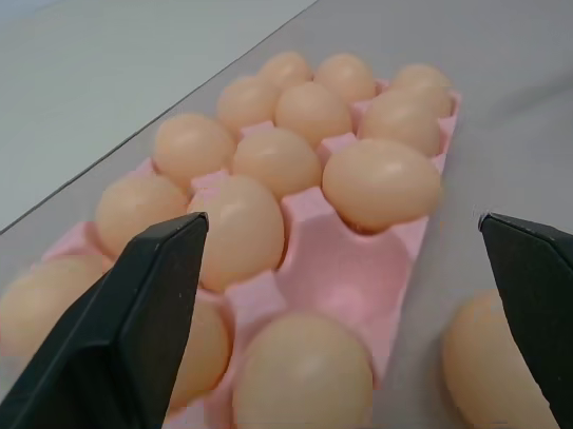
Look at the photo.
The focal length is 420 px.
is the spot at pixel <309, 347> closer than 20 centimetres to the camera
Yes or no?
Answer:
Yes
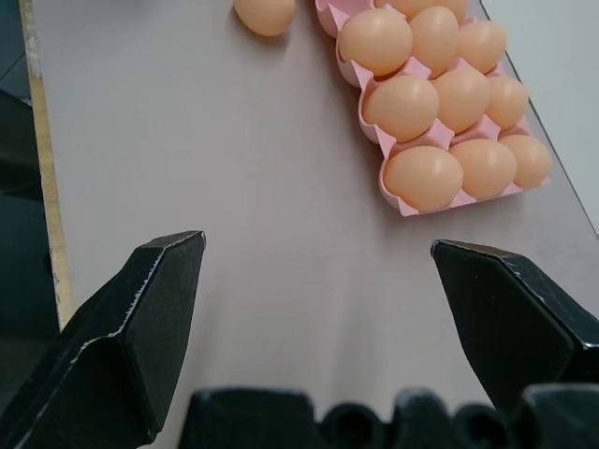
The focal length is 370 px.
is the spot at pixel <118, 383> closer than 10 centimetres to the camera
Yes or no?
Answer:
Yes
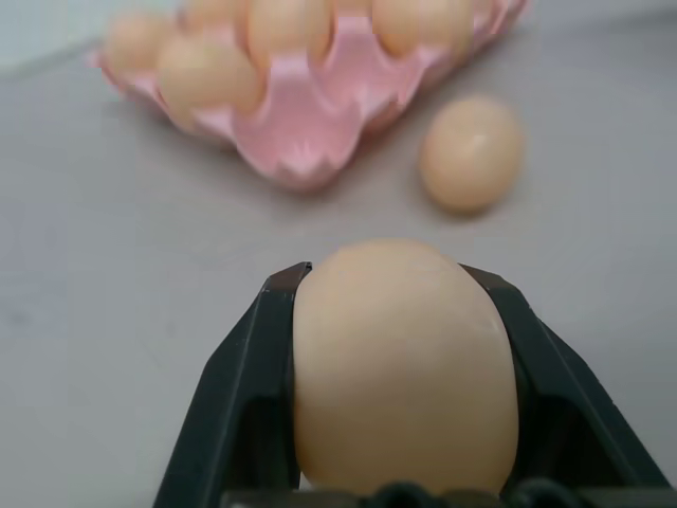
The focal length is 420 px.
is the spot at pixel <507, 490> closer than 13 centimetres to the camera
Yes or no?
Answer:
Yes
